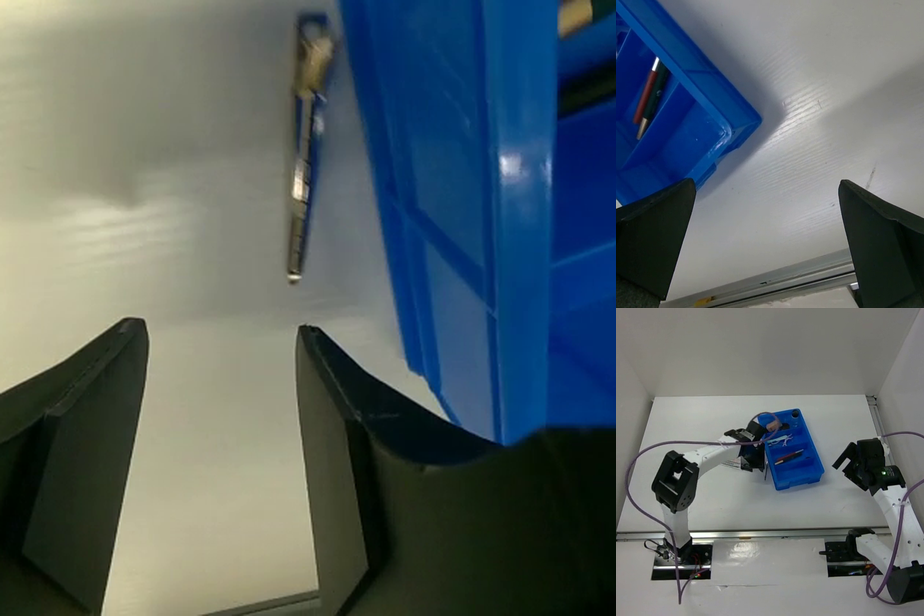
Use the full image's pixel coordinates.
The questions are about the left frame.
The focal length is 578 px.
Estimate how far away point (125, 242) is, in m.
0.18
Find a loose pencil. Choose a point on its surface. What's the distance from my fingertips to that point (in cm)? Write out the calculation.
Where the fingertips would meet: pixel (217, 334), depth ≈ 14.9 cm
Loose pencil: pixel (307, 154), depth ≈ 17.2 cm
Forward = object depth - fingertip depth = 17.2 - 14.9 = 2.3 cm
Right of the fingertips ≈ 2.6 cm
Down from the fingertips ≈ -5.1 cm
Total distance = √(forward² + right² + down²) = √(2.3² + 2.6² + (-5.1)²) = 6.2 cm
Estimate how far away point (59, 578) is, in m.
0.09
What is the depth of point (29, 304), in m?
0.19
